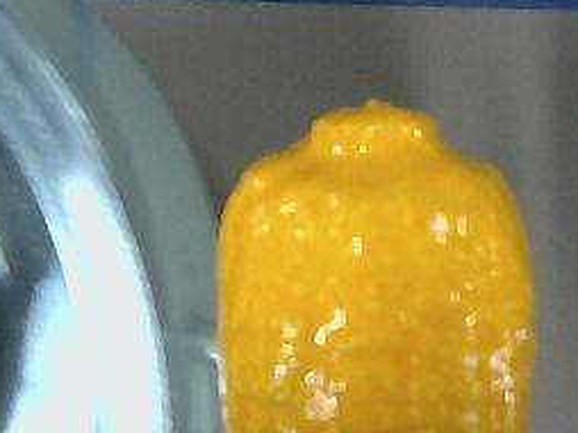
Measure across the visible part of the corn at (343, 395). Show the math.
True size ≈ 4.0 cm
Endpoints: (224, 395), (529, 395)
Size in the image = 529 - 224 = 305 px
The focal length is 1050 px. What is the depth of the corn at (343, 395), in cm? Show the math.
Depth = focal length · true size / size in the image = 1050 · 4.0 / 305 = 13.8 cm
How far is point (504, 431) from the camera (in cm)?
13.4
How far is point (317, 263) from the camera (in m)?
0.136
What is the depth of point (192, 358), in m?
0.207
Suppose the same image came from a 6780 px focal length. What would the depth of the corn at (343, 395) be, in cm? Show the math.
Depth = focal length · true size / size in the image = 6780 · 4.0 / 305 = 88.9 cm
